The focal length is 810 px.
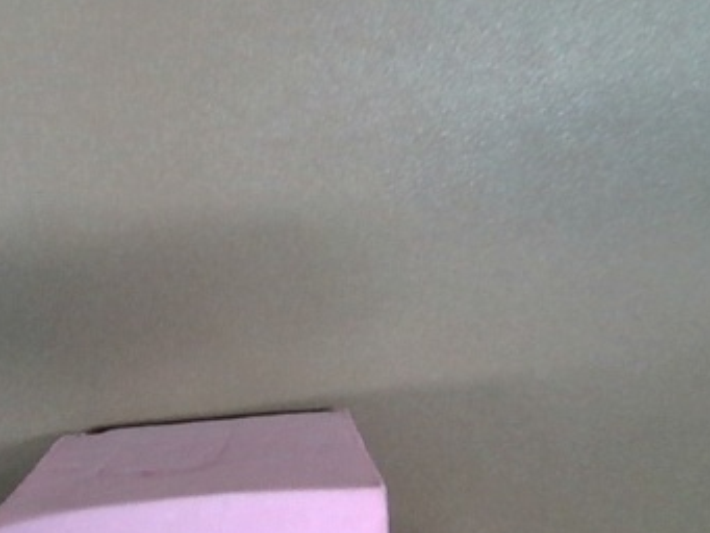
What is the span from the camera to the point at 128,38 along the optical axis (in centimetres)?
17.0

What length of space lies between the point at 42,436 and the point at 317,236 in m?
0.077

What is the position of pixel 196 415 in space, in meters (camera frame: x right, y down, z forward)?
(-0.036, 0.034, 0.181)

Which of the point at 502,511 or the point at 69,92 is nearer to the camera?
the point at 69,92

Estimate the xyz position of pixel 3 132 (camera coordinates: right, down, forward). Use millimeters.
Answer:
(-77, -29, 169)

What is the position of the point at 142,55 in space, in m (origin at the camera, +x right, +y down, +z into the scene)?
(-0.046, -0.045, 0.171)

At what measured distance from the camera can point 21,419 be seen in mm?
174

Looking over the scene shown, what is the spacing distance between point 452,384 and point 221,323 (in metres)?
0.055

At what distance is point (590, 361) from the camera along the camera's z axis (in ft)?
0.627

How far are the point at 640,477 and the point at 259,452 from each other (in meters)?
0.099

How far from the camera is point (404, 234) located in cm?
18.3

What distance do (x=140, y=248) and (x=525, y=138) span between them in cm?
8.8

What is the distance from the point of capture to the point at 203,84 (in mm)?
173

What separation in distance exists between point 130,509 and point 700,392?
13.8 centimetres

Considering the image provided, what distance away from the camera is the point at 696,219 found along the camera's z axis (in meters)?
0.190

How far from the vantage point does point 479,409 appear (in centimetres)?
18.9

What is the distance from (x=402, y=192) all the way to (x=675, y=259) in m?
0.064

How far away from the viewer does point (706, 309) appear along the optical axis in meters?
0.193

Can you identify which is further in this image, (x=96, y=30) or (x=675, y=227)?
(x=675, y=227)

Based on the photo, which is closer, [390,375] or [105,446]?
[105,446]

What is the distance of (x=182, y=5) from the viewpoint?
0.171 m
